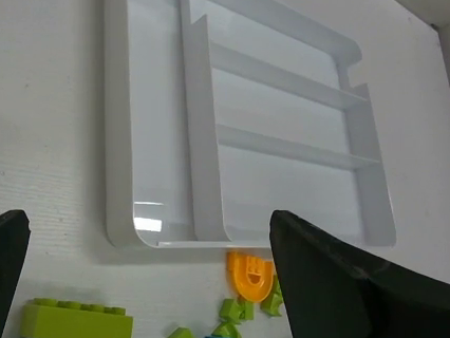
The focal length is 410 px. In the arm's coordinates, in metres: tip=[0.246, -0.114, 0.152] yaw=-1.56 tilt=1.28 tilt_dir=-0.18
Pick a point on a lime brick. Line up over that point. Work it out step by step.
Lime brick: pixel (75, 321)
Going straight down, the gripper lands at: (35, 263)
Offset right in the image: about 0.020 m
Offset up in the image: about -0.036 m
Image right, in the arm's axes = (cos(yaw), sin(yaw)) = (cos(-1.56), sin(-1.56)) = (0.011, -1.000)
Image up, in the arm's axes = (-sin(yaw), cos(yaw)) = (1.000, 0.011)
Move = offset right * image right + offset up * image up = 0.020 * (0.011, -1.000) + (-0.036) * (1.000, 0.011) = (-0.036, -0.020) m
Target = tip + move = (0.246, -0.114) + (-0.036, -0.020) = (0.210, -0.134) m
Length of the move = sqrt((-0.036)^2 + (-0.020)^2) = 0.041 m
Lined up already (within 0.02 m)? 0.041 >= 0.02, so no
